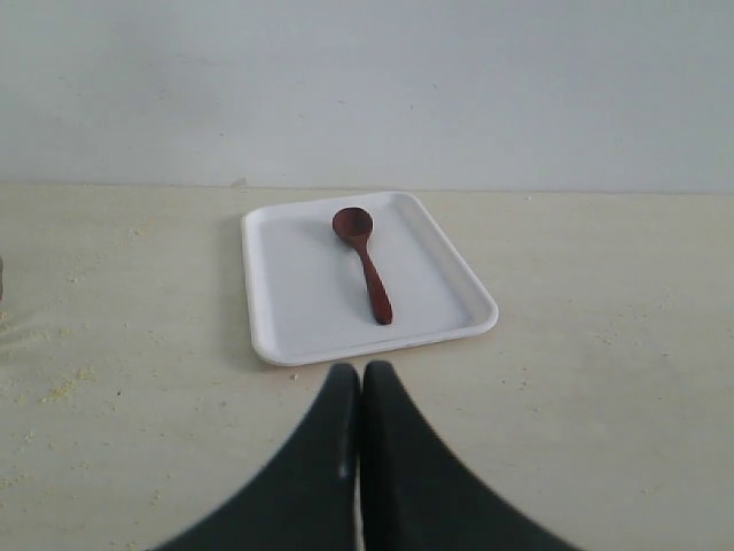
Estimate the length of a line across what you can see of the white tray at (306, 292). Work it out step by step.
Actual span ≈ 19.6 cm
Edge pixels: (247, 290), (462, 260)
Span in the image = √((462 − 247)² + (290 − 260)²) = 217 px
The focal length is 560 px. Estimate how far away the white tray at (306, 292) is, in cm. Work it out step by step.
Depth = focal length × actual span / span in the image = 560 × 19.6 / 217 = 50.6 cm
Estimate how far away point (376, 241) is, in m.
0.570
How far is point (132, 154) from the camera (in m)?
0.678
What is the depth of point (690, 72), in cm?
57.9
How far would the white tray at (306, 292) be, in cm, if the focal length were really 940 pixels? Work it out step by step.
Depth = focal length × actual span / span in the image = 940 × 19.6 / 217 = 84.9 cm
